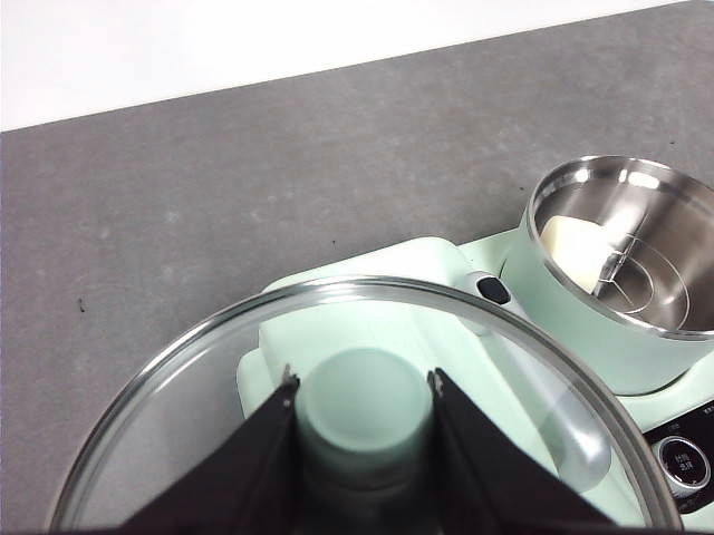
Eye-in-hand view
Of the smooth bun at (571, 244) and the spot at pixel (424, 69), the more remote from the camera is the spot at pixel (424, 69).
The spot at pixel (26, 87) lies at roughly fifty-five centimetres from the camera.
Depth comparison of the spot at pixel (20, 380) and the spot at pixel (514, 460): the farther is the spot at pixel (20, 380).
